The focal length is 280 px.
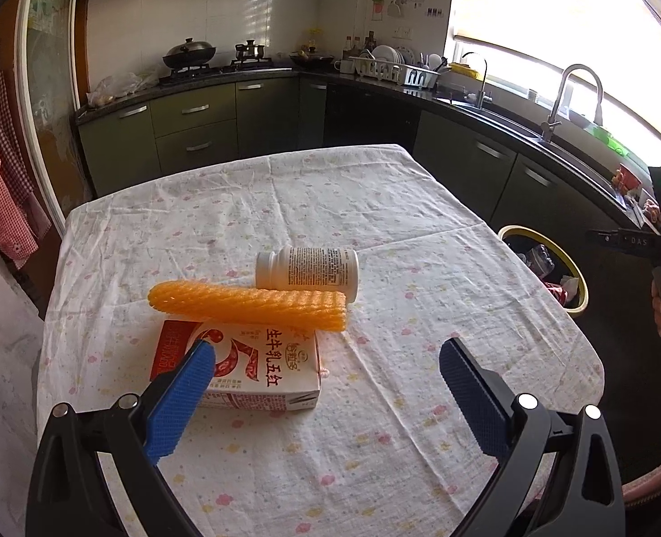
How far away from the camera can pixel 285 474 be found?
0.141m

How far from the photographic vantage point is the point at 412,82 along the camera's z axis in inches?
43.77

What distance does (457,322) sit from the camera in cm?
24.2

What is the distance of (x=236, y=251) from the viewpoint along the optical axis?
0.929 ft

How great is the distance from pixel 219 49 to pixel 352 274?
1.973m

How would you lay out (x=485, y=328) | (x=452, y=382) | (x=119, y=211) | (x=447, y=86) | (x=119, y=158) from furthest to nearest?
(x=447, y=86)
(x=119, y=158)
(x=119, y=211)
(x=485, y=328)
(x=452, y=382)

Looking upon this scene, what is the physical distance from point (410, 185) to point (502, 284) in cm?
22.6

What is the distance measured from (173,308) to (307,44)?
7.062ft

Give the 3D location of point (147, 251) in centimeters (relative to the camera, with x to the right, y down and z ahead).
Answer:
(-21.1, -2.0, 27.0)

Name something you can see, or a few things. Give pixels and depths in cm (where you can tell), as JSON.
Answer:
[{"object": "red-and-white carton", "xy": [254, 371], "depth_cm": 15.9}, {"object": "sink", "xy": [522, 129], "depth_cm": 85.2}, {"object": "white pill bottle", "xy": [308, 270], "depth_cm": 21.4}, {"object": "orange foam net sleeve", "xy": [250, 306]}]

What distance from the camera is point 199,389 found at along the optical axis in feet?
0.297

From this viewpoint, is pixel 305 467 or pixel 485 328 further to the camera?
pixel 485 328

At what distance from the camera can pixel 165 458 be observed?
132 millimetres

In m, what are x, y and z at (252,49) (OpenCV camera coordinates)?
(-0.465, -1.328, 1.242)

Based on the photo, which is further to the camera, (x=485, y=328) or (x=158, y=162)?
(x=158, y=162)

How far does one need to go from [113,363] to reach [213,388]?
11.8 cm

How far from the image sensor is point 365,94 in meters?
1.037

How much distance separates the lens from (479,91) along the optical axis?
95.4 cm
